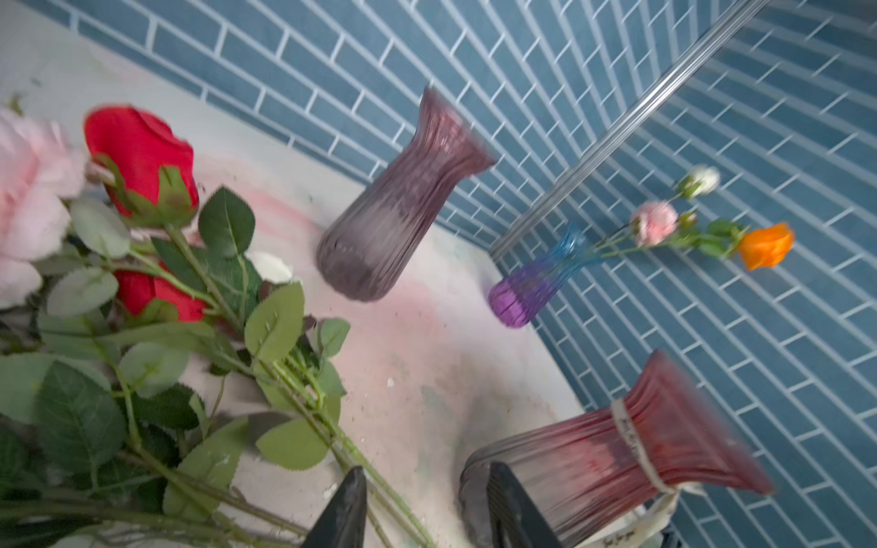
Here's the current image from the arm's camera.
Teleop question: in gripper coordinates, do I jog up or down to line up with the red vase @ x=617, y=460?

down

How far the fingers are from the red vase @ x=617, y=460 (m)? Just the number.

0.208

